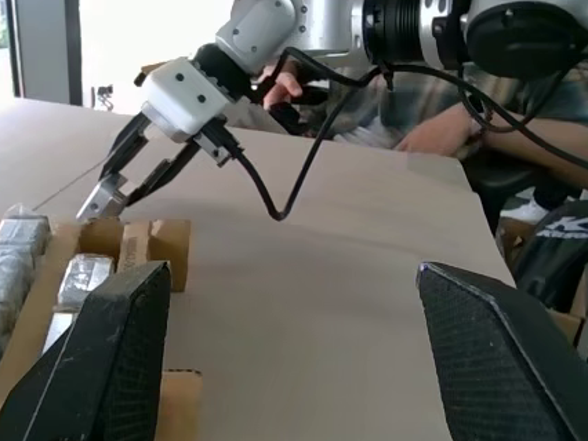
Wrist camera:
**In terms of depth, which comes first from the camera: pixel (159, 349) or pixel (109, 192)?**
pixel (159, 349)

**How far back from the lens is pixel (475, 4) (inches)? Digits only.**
13.1

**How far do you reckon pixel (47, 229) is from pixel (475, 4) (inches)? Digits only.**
11.4

